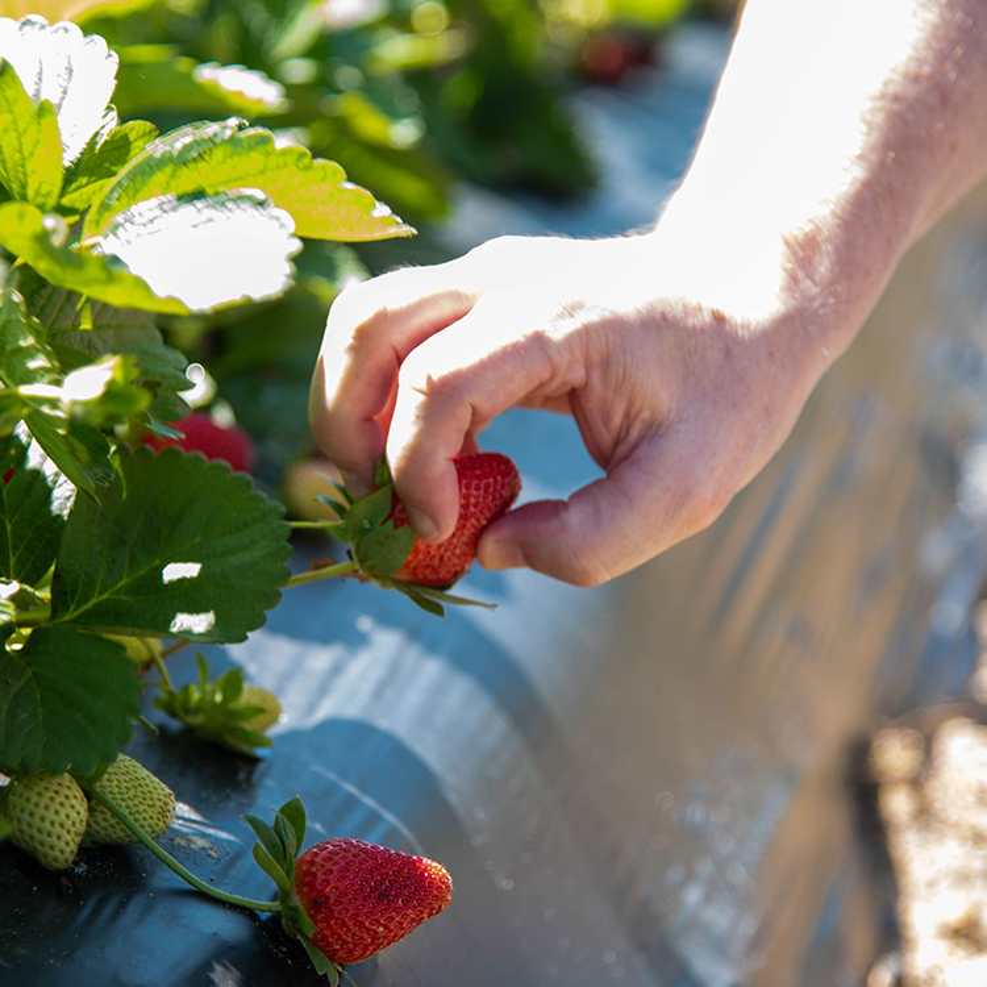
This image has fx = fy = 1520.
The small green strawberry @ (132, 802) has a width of 2 cm.
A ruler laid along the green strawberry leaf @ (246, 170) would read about 7 cm.
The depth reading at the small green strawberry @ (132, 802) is 40 cm.
